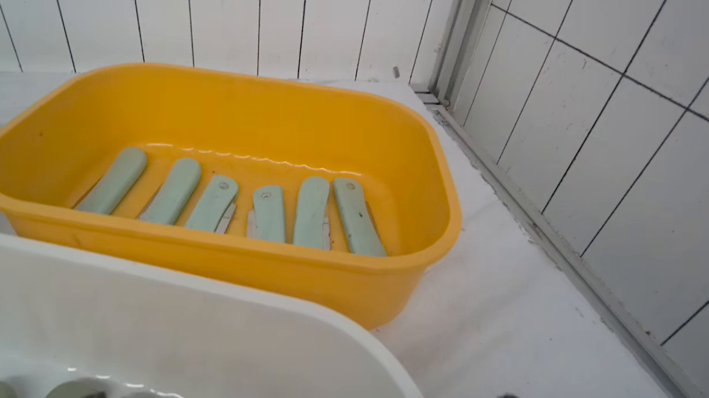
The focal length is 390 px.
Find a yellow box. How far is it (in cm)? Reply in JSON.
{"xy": [240, 120], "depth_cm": 30.1}
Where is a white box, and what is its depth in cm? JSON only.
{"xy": [1, 298], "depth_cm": 16.6}
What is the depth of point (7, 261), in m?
0.16
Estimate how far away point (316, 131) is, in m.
0.30
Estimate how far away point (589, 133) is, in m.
0.32
